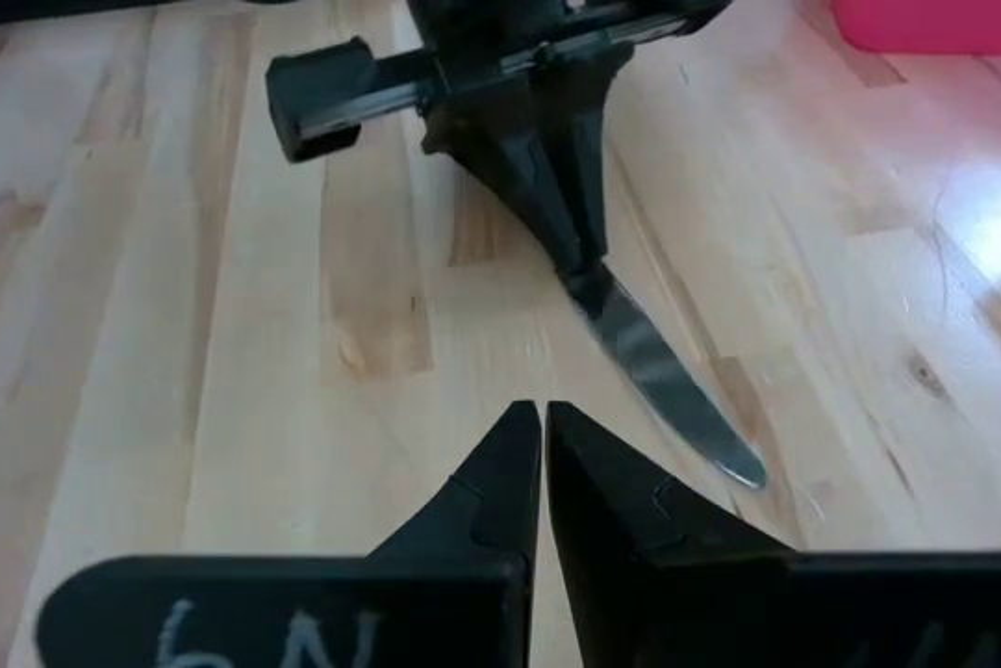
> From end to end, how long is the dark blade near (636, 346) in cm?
10.0 centimetres.
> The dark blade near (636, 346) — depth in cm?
22.6 centimetres.
